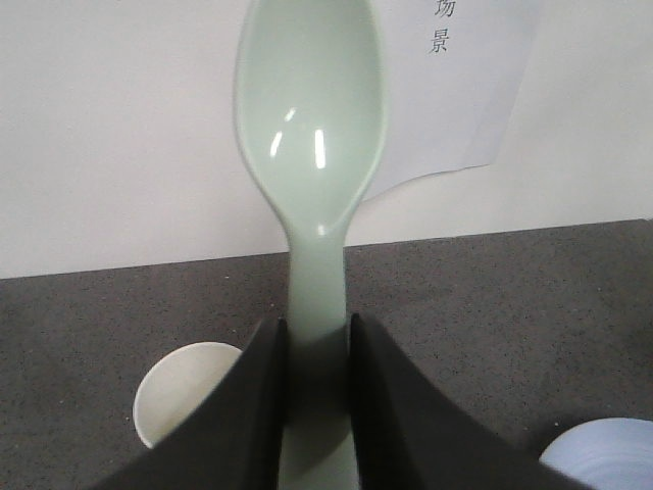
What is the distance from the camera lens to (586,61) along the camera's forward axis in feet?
1.855

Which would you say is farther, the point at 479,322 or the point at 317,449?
the point at 479,322

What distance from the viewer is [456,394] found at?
0.505 meters

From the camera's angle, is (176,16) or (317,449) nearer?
(317,449)

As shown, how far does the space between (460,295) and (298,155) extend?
53.1 cm

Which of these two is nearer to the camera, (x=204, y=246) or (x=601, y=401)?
(x=601, y=401)

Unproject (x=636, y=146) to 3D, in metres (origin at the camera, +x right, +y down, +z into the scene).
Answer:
(0.413, -0.100, 0.655)

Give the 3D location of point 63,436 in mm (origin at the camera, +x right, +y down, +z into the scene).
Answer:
(-231, 195, 468)

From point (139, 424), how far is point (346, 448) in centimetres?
29.0

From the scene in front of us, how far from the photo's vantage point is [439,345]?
0.553 m

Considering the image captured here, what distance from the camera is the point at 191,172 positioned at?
0.584 m

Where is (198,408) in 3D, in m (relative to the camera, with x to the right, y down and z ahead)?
(-0.018, 0.029, 0.079)

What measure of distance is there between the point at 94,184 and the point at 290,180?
51.7cm

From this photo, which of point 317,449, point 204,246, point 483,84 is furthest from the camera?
point 204,246

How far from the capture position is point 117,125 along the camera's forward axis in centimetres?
53.5

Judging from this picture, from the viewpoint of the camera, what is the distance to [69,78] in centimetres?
49.8

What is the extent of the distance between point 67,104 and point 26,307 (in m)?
0.242

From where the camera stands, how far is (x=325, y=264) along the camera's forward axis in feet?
0.377

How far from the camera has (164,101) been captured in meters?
0.526

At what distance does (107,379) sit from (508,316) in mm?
442

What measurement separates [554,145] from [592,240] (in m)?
0.158

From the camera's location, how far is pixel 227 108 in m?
0.540

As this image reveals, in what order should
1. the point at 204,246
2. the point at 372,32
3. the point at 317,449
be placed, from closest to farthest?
1. the point at 317,449
2. the point at 372,32
3. the point at 204,246
